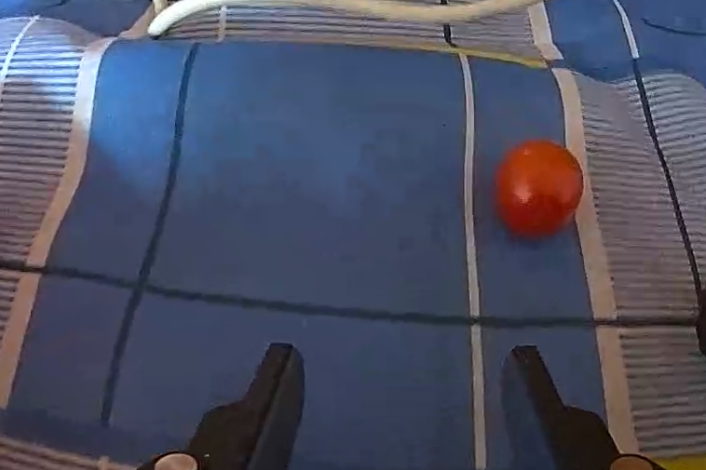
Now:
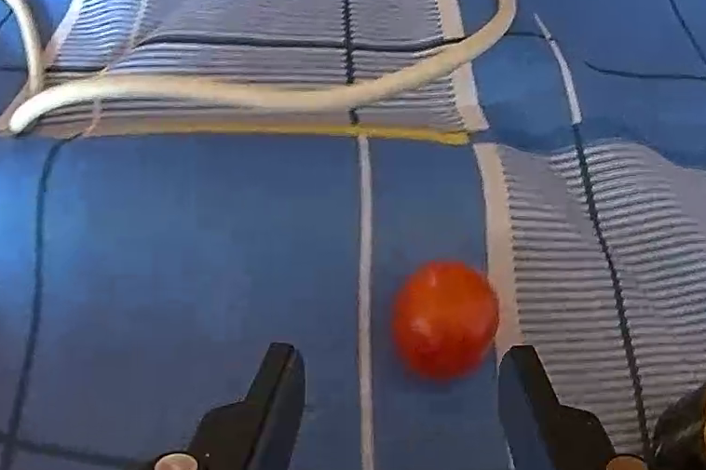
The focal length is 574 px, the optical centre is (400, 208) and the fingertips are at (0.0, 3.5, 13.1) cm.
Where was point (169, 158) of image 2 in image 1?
[294, 61]
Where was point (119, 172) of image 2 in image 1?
[251, 69]
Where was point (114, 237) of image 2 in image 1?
[246, 121]
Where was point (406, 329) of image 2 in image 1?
[507, 194]
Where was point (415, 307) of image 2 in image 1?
[514, 176]
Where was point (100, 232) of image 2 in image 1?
[232, 117]
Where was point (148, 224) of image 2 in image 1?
[279, 110]
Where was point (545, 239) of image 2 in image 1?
[612, 145]
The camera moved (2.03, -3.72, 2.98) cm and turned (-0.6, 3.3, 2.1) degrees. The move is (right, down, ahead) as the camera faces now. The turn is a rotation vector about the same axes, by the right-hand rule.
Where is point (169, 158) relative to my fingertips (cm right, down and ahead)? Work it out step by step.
In image 1: (294, 61)
Lens distortion: significant, but it mostly cancels in the depth
Corrected for the turn = (294, 61) rotated by (0.6, -3.3, -2.1) degrees = (254, 57)
Disparity in y = 57 - 158 = -101 px
Pixels from centre = 57 - 208 = -151 px
Depth = (focal length · move down - pixels from centre · move ahead) / disparity = (574 · (-3.72) - (-151) · 2.98) / (-101) = (-2135.28 - (-449.98)) / (-101) = -1685.3 / (-101) = 16.7 cm
Right of the camera ≈ -7.1 cm
Down from the camera ≈ -1.5 cm
From the fingertips = (right, down, depth) - fingertips = (-7.1, -1.5, 16.7) - (0.0, 3.5, 13.1) = (-7.1, -5.0, 3.6) cm
Would the fingertips close on that exact spot? no
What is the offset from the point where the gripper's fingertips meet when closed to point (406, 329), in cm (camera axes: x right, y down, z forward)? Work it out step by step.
In image 1: (507, 194)
Lens distortion: small
Corrected for the turn = (507, 194) rotated by (0.6, -3.3, -2.1) degrees = (472, 185)
Disparity in y = 185 - 329 = -144 px
Pixels from centre = 185 - 208 = -23 px
Depth = (focal length · move down - pixels from centre · move ahead) / disparity = (574 · (-3.72) - (-23) · 2.98) / (-144) = (-2135.28 - (-68.54)) / (-144) = -2066.74 / (-144) = 14.4 cm
Right of the camera = (x - centre x) · depth / focal length = (406 - 400) · 14.4 / 574 = 0.2 cm
Down from the camera = (y - centre y) · depth / focal length = (329 - 208) · 14.4 / 574 = 3.0 cm
From the fingertips = (right, down, depth) - fingertips = (0.2, 3.0, 14.4) - (0.0, 3.5, 13.1) = (0.2, -0.5, 1.3) cm
Would the fingertips close on that exact spot? maybe
